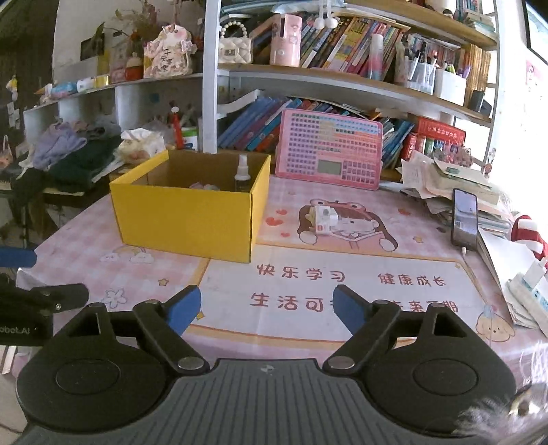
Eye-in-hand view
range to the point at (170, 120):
92.8 centimeters
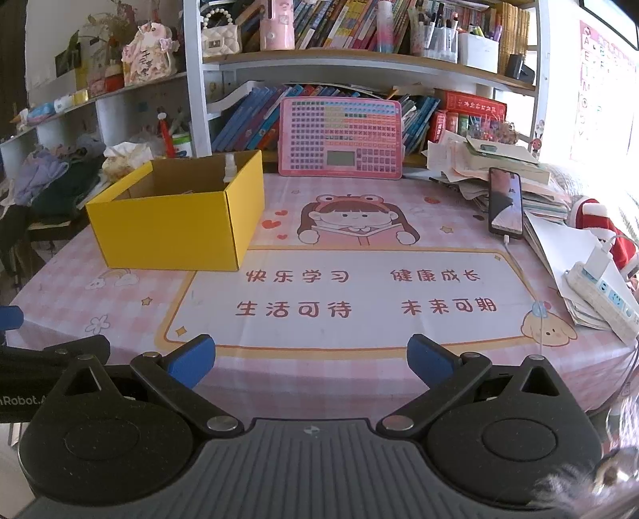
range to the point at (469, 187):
56.7 centimeters
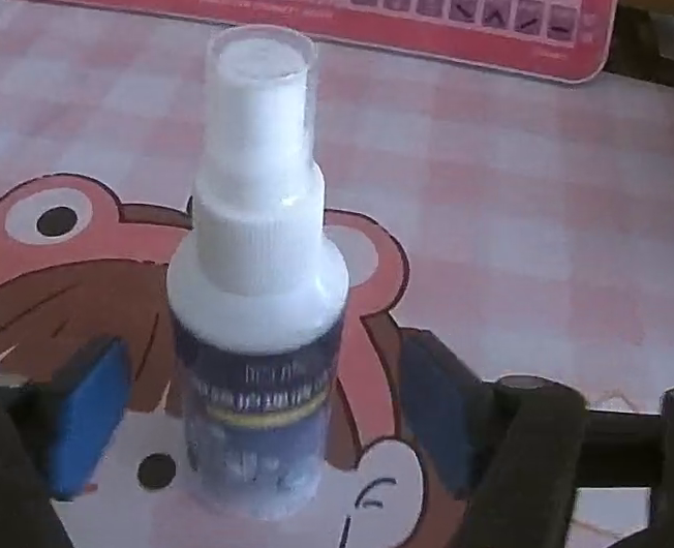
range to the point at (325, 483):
19.1 centimeters
